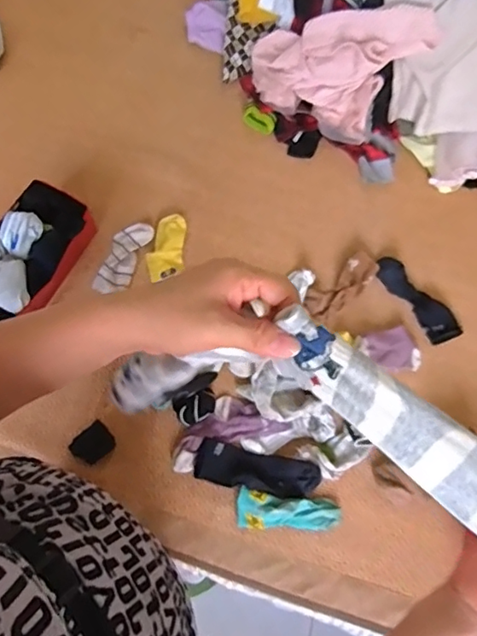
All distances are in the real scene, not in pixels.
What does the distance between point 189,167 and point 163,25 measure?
1.187ft

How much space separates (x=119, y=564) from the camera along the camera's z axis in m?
0.418

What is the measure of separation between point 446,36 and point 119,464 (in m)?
0.944

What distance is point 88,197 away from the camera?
101.6 cm

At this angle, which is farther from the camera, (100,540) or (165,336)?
(100,540)

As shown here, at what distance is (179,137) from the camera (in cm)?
106.1

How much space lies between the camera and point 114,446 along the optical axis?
87.0 cm

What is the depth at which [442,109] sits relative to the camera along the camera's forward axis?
3.339ft

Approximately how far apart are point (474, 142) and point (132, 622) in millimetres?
1000

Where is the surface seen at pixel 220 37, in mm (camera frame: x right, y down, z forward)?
(-41, -603, 1080)

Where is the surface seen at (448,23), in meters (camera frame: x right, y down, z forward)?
(0.369, -0.527, 0.947)

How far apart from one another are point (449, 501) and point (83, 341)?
0.252 metres

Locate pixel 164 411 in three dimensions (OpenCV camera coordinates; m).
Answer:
(-0.129, 0.154, 0.888)

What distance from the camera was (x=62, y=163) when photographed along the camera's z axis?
1.031m

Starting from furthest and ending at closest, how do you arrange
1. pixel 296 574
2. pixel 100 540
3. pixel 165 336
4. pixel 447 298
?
pixel 447 298 > pixel 296 574 > pixel 100 540 > pixel 165 336

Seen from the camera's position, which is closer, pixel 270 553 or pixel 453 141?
pixel 270 553

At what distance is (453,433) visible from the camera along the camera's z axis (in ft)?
1.125

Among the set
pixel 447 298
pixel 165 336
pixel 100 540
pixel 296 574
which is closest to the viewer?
pixel 165 336

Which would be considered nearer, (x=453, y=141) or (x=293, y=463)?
(x=293, y=463)

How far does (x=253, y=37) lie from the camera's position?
1102 millimetres

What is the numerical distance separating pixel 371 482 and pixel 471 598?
0.567 metres

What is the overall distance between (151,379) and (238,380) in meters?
0.534

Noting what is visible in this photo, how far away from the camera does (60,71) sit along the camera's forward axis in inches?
42.36
